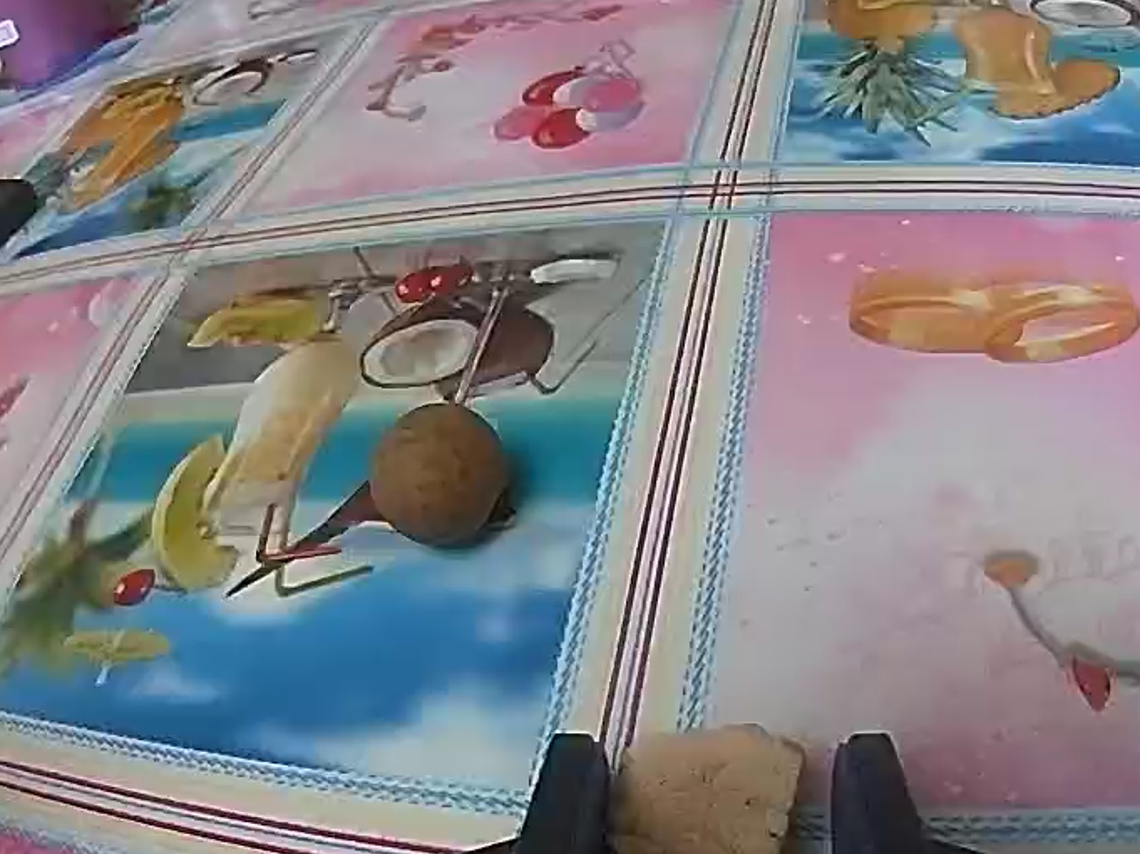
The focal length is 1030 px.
Suppose the camera faces due south. Is the brown round fruit near (x=442, y=474) on the west or east side of the beige chunk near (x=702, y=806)?
Answer:
east
If the beige chunk were perfectly sharp in this shot, would any blur on the purple flask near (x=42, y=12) come from it being in front of the focus or behind the focus?
Answer:
behind the focus
Starting at the middle of the photo, does the path to the purple flask head towards or away from the right border?
Answer:
away from
Which side of centre, left or right, is the only one the purple flask is absent from?
Answer:
right
Relative to the beige chunk, does the purple flask belong to the foreground or the background of the shot?
Answer:
the background
